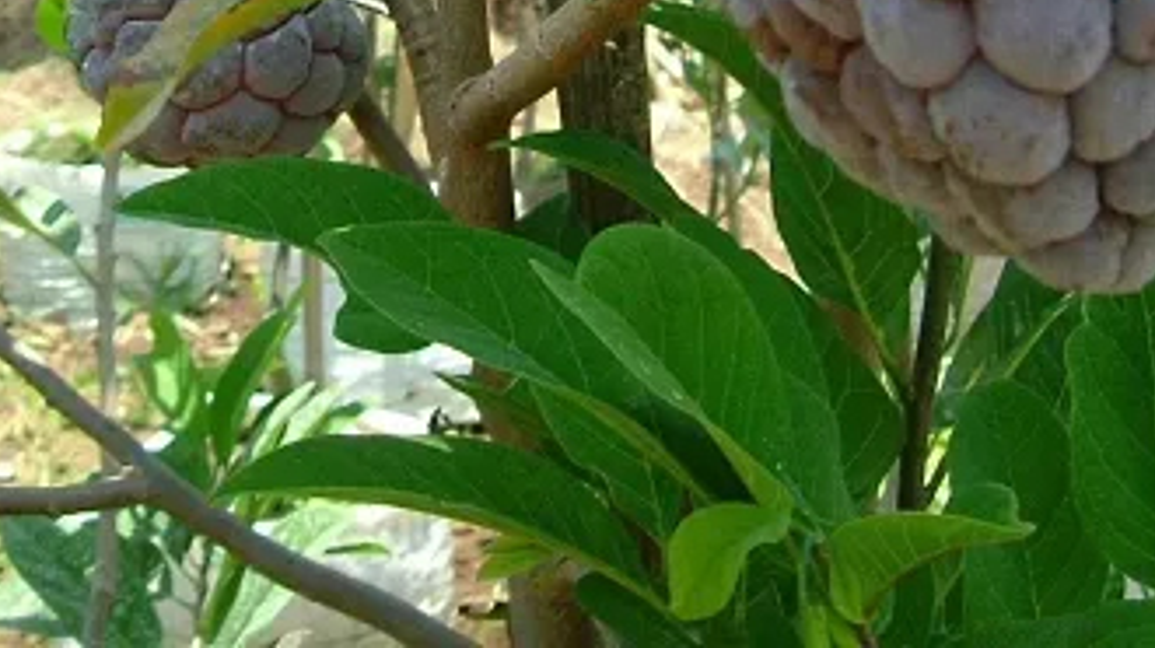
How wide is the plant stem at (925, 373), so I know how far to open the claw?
0.7 cm
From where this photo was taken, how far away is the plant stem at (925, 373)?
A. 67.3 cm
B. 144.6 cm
A
